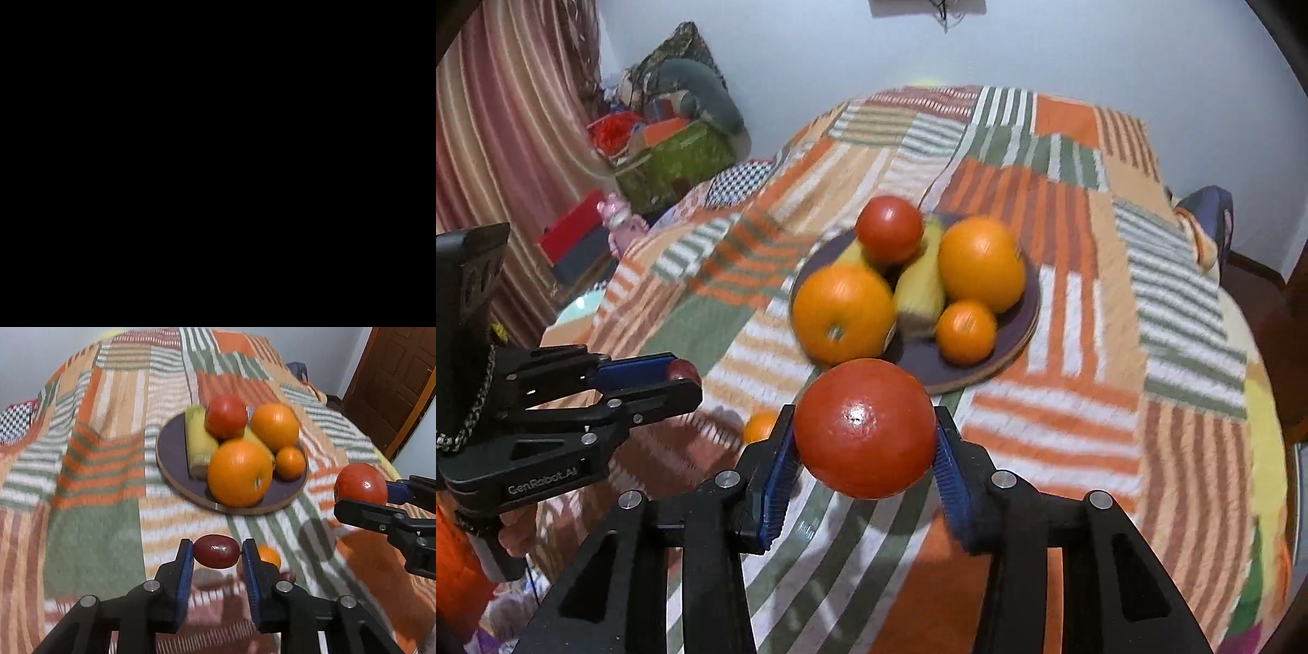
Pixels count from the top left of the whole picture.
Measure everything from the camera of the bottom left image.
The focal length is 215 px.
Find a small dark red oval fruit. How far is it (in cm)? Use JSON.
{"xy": [216, 551], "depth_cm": 11.4}
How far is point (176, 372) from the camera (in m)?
0.397
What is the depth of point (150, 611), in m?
0.066
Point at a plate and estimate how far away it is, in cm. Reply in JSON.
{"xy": [171, 472], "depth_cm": 22.4}
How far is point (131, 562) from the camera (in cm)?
17.0
